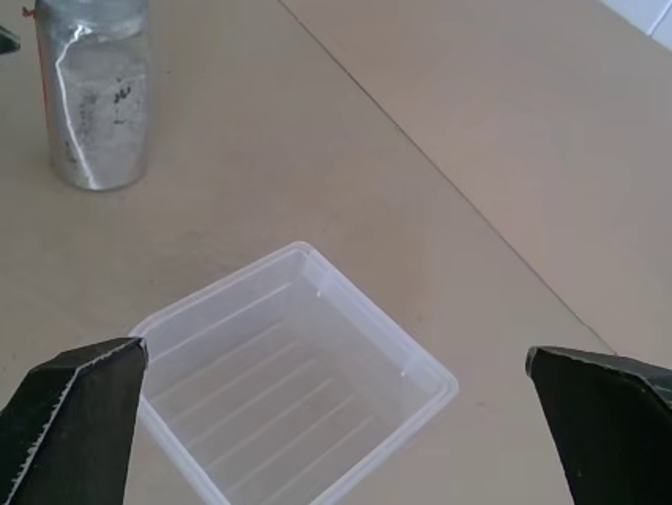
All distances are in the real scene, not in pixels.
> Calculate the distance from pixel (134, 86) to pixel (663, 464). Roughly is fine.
Roughly 291 mm in a straight line.
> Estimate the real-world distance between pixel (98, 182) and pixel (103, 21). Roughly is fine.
Estimated: 89 mm.
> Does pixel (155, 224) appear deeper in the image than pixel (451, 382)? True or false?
true
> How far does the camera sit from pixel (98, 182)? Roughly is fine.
I'd say 331 mm.
